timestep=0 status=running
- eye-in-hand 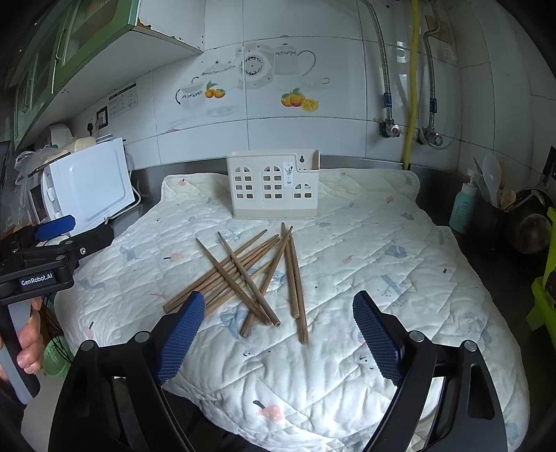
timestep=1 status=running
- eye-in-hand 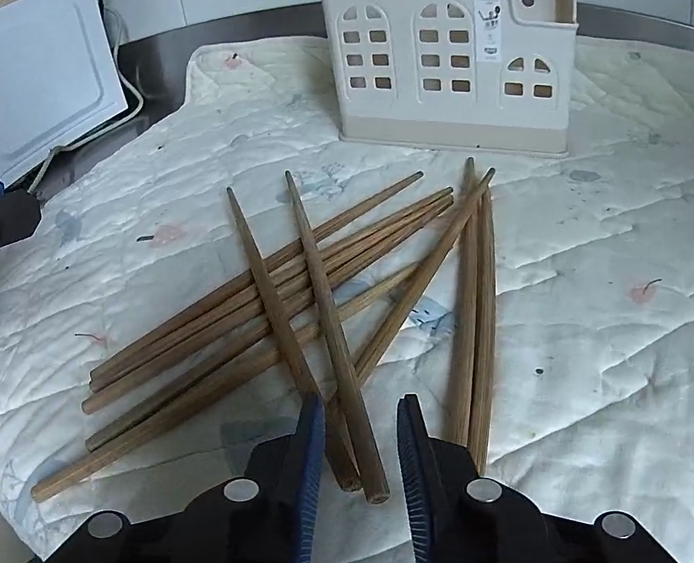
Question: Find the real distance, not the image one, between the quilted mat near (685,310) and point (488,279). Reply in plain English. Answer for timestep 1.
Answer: 10.5 centimeters

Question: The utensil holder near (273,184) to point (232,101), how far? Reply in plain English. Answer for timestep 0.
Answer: It's about 31.3 centimeters.

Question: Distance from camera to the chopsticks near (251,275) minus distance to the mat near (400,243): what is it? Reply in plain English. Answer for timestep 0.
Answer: Just about -4.7 centimeters.

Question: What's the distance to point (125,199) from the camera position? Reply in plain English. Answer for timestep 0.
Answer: The camera is 59.2 centimeters from point (125,199).

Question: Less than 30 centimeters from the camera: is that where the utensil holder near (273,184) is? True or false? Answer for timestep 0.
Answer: False

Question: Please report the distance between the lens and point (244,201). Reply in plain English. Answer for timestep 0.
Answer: The camera is 45.5 centimeters from point (244,201).

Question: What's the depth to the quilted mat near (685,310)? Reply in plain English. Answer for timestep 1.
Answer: It's 17.4 centimeters away.

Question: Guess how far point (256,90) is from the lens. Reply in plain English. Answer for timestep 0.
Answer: Estimated at 48.6 centimeters.

